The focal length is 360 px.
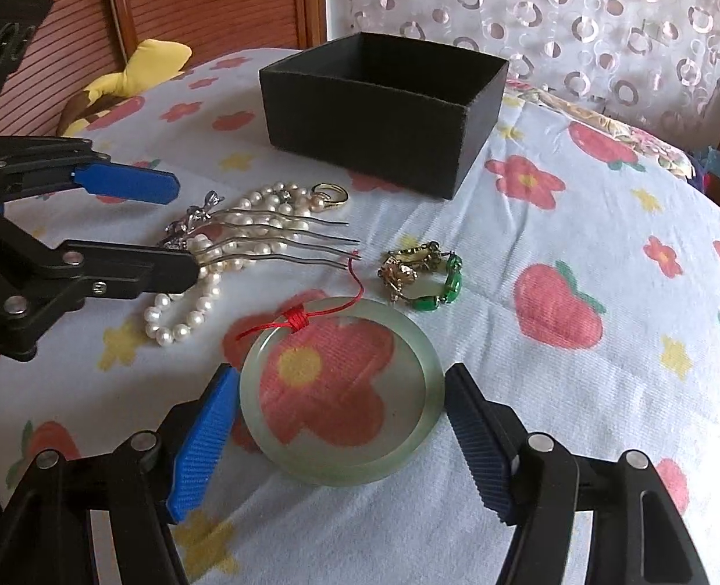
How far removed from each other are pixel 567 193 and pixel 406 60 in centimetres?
15.9

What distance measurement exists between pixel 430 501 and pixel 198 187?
8.02 inches

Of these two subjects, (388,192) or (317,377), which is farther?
(388,192)

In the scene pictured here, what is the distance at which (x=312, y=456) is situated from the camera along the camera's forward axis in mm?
109

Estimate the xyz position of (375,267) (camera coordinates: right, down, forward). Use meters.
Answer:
(0.007, -0.011, 0.159)

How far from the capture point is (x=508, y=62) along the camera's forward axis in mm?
201

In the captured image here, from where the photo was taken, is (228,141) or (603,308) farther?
(228,141)

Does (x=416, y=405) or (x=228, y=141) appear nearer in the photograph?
(x=416, y=405)

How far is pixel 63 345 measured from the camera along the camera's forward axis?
0.127 m

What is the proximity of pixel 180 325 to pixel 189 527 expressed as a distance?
0.263 ft

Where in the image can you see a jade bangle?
(341,391)

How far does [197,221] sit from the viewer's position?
165 millimetres

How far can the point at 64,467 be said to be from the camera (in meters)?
0.058

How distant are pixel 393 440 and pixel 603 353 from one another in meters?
0.101

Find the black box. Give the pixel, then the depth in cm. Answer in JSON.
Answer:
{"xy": [385, 115], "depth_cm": 16.4}

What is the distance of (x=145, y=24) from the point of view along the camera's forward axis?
0.572m

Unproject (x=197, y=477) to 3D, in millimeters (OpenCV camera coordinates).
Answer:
(-40, 47, 75)

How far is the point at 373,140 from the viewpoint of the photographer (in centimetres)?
18.0

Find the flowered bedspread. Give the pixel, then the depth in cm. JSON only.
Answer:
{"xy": [606, 214], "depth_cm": 18.9}

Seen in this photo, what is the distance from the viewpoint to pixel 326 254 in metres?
0.163

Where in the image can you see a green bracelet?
(426,275)
